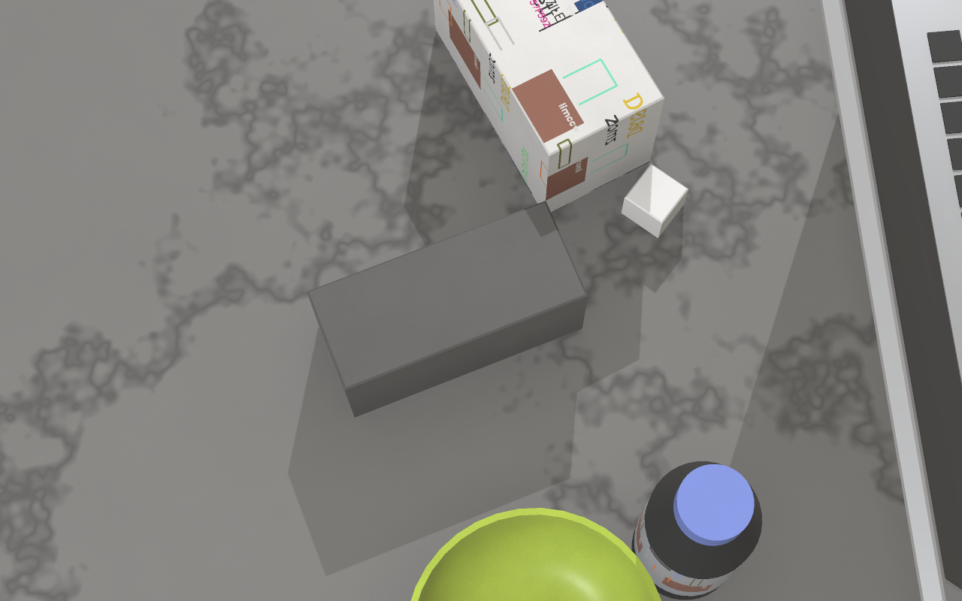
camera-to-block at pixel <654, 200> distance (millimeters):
770
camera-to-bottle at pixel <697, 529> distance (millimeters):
630
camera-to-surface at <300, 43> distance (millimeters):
820
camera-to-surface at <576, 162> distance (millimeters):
745
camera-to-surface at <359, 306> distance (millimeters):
722
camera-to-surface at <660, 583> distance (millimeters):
711
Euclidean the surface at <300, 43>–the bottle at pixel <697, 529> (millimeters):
337
